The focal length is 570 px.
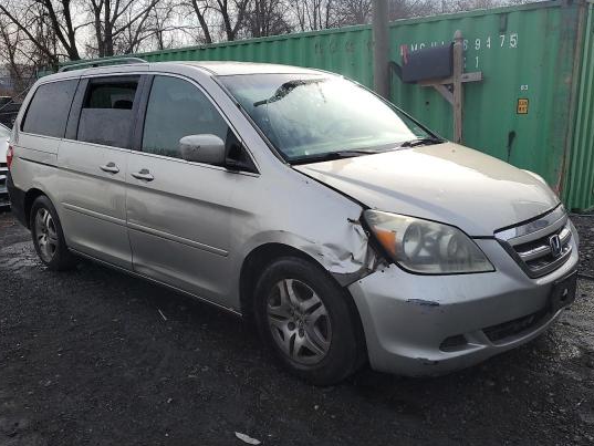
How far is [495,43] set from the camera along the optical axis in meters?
6.47

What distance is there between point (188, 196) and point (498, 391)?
2059mm

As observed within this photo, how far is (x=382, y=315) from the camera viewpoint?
265 centimetres

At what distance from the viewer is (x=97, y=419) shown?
2.86 m

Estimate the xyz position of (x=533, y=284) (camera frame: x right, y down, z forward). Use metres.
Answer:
(1.14, 0.30, 2.76)

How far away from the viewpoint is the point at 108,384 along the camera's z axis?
3205 mm

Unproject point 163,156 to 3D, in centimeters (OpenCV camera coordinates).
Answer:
(-87, -43, 370)

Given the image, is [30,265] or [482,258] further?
[30,265]

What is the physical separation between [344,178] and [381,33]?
4.16 m

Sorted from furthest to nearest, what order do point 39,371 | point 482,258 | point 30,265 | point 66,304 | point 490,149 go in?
point 490,149 > point 30,265 > point 66,304 > point 39,371 > point 482,258

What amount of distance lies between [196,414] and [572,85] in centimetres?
522

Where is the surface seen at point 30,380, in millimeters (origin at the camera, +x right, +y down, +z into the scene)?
(-1541, 908, 3280)

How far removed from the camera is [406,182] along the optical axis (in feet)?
9.73

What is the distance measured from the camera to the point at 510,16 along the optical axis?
20.7 ft

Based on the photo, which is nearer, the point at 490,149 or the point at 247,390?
the point at 247,390

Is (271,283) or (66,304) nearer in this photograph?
(271,283)

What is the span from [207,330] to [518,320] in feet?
6.64

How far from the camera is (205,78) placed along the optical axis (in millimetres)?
3637

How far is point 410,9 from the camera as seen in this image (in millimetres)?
46537

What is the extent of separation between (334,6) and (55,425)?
4086 centimetres

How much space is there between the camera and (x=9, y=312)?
4.36 meters

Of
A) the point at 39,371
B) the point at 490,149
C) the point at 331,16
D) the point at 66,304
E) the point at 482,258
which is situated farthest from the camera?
the point at 331,16

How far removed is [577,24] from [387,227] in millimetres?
4542
